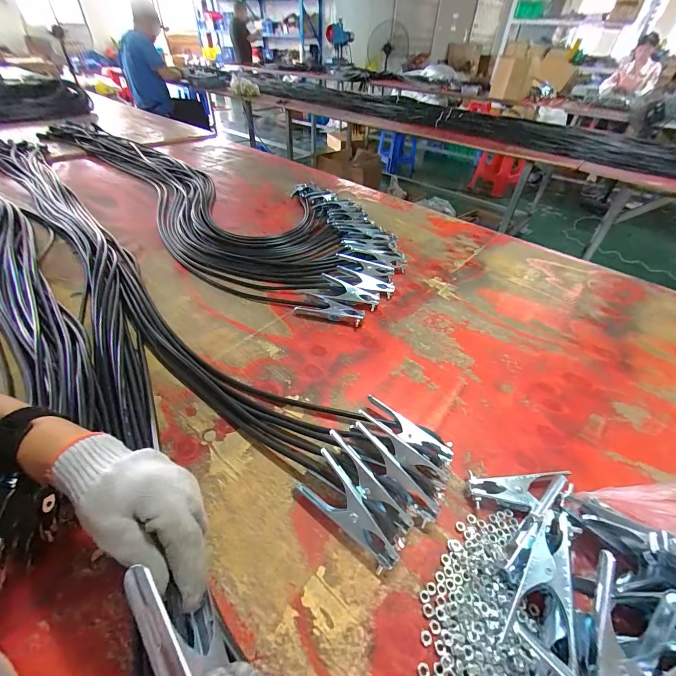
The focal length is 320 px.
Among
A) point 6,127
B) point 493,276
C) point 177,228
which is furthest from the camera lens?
point 6,127

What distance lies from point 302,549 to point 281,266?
1.950ft

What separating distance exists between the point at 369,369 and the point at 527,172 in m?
2.162

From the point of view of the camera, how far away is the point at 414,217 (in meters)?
1.069

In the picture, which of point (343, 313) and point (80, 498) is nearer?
point (80, 498)

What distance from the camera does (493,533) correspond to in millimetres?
374

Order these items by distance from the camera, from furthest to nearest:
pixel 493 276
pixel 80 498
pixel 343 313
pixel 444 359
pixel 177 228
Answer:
pixel 177 228 > pixel 493 276 > pixel 343 313 > pixel 444 359 > pixel 80 498

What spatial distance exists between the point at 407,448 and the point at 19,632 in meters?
0.421

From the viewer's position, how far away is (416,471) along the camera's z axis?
0.400 metres

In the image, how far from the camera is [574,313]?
71.0 cm

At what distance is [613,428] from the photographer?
1.606 ft

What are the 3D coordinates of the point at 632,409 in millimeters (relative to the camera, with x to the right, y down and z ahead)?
(469, 114, 517)

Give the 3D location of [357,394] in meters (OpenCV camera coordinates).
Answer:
(0.031, 0.090, 0.518)

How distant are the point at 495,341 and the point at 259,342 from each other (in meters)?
0.450

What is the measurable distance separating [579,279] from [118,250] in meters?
1.142

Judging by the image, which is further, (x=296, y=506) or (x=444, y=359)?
(x=444, y=359)

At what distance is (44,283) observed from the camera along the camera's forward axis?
681mm

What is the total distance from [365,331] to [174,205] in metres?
0.811

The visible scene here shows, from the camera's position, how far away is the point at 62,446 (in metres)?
0.276

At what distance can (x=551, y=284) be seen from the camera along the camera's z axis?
790mm

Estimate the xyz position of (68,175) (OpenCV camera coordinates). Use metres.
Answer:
(-1.043, -0.628, 1.260)

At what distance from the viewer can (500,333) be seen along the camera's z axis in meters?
0.645

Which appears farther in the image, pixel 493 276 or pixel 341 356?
pixel 493 276
